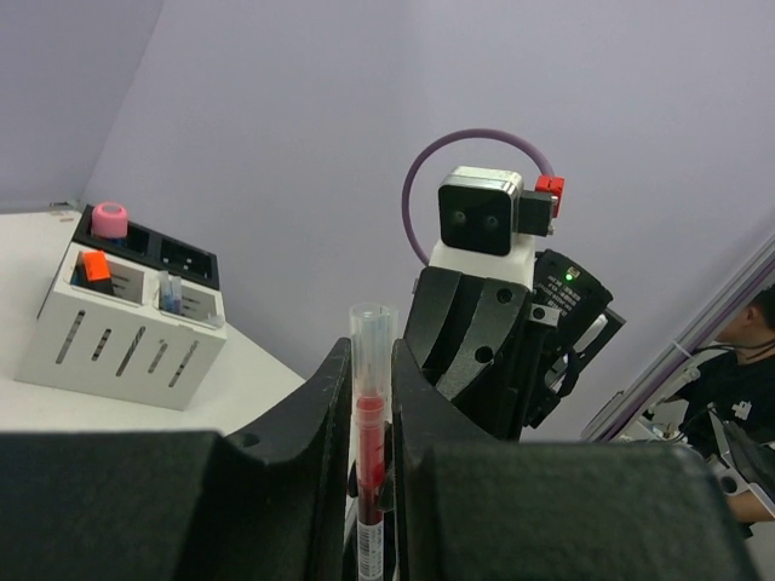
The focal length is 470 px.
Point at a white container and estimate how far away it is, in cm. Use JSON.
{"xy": [105, 345], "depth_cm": 53.0}
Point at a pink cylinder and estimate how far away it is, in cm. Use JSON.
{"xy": [109, 217], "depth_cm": 62.0}
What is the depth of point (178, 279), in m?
0.62
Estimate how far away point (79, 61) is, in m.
0.74
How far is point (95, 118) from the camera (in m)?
0.83
